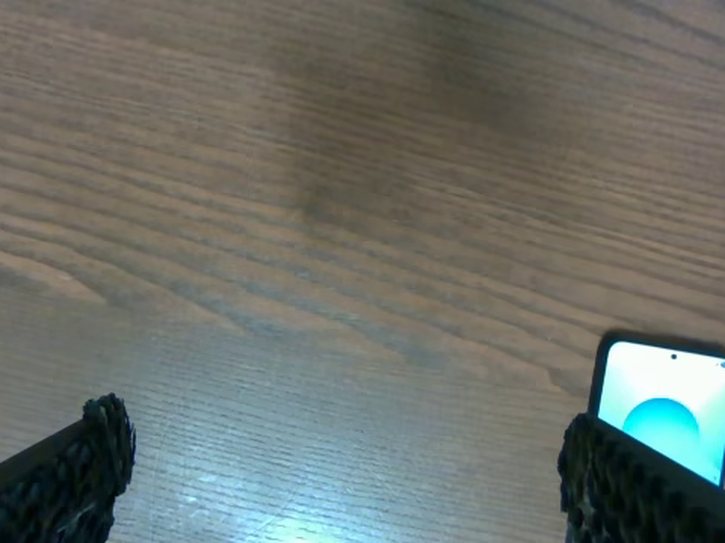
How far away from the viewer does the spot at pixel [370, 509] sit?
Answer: Its depth is about 0.264 m.
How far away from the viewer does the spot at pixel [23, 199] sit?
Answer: Its depth is about 0.254 m.
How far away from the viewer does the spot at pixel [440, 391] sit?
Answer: Its depth is about 0.269 m.
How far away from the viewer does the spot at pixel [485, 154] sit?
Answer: Its depth is about 0.274 m.
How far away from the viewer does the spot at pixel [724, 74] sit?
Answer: Its depth is about 0.285 m.
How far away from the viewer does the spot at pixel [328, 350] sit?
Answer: Its depth is about 0.265 m.
